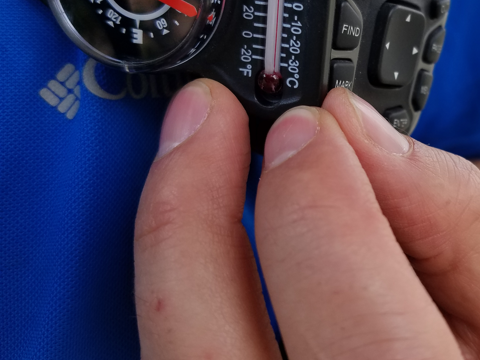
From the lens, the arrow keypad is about 6 inches away.
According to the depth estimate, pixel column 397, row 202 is 5 inches from the camera.
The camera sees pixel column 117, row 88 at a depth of 5 inches.
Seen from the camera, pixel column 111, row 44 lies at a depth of 5 inches.
